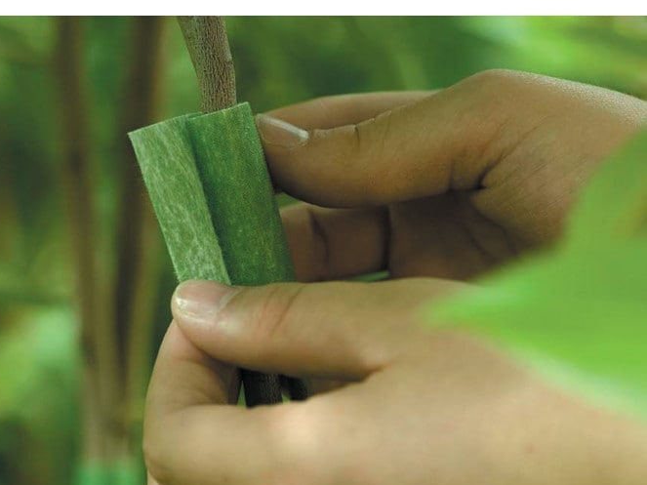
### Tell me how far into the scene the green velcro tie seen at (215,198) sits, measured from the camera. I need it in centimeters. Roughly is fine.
31

